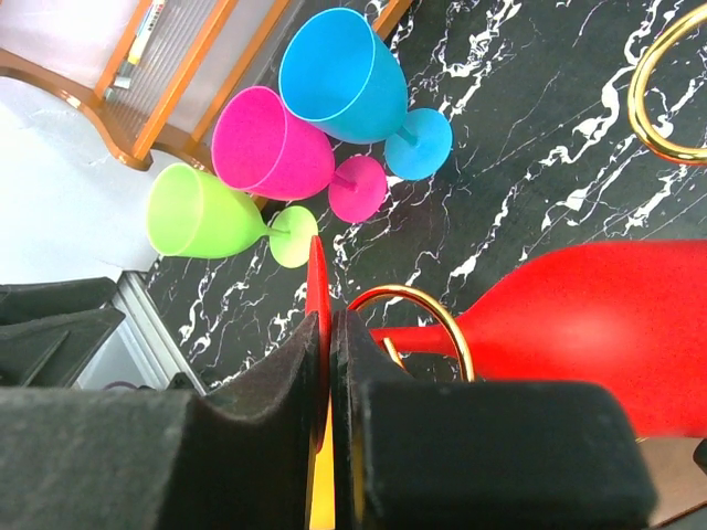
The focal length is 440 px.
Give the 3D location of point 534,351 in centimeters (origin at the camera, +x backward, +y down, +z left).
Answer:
(-15.5, 3.0, -6.4)

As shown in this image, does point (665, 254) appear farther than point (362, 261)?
No

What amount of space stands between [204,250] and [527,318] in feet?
1.01

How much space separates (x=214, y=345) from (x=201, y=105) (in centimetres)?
32.7

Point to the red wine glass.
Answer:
[598, 321]

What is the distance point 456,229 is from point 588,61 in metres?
0.18

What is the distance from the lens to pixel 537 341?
6.10 inches

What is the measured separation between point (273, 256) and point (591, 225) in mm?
348

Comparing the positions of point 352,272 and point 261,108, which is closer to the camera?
point 261,108

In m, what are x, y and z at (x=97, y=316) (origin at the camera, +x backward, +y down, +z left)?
(-0.305, 0.033, 0.181)

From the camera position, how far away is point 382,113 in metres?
0.32

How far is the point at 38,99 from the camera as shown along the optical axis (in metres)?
0.47

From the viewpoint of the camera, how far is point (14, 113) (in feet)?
1.54

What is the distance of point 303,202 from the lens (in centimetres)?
51.9

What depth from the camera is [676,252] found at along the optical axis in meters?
0.16

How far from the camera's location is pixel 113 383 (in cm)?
70.7

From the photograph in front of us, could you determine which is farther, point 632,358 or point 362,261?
point 362,261

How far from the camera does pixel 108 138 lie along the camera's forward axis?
43.3cm
